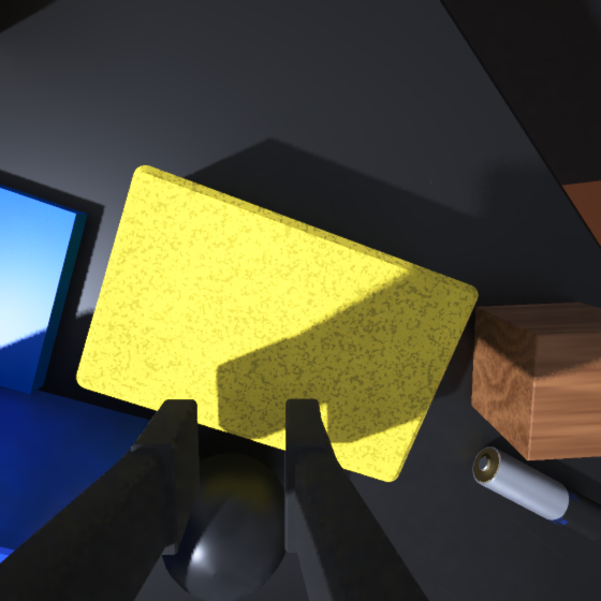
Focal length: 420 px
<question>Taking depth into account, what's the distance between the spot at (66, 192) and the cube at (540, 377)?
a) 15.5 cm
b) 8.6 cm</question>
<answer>a</answer>
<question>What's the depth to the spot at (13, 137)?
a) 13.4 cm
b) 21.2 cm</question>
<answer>a</answer>
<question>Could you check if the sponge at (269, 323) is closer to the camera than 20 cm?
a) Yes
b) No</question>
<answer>a</answer>
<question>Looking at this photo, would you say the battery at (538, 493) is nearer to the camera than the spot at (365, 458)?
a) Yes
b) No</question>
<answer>b</answer>
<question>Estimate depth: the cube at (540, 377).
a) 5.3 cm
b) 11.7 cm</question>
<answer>b</answer>
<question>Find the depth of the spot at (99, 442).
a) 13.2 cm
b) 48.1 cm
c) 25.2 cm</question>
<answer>a</answer>
